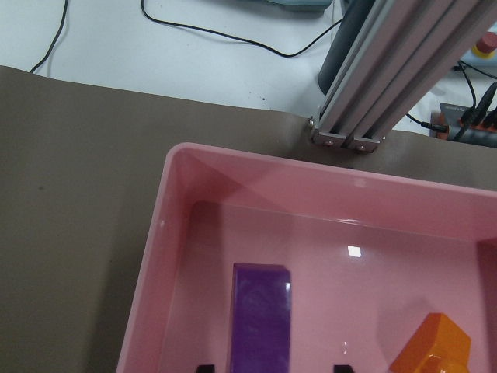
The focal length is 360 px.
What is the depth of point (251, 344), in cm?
26.9
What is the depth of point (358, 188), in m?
0.271
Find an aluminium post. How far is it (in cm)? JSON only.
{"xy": [389, 78], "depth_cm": 26.3}
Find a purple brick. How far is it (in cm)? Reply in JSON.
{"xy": [260, 318], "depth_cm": 28.0}
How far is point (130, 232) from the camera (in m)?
0.328
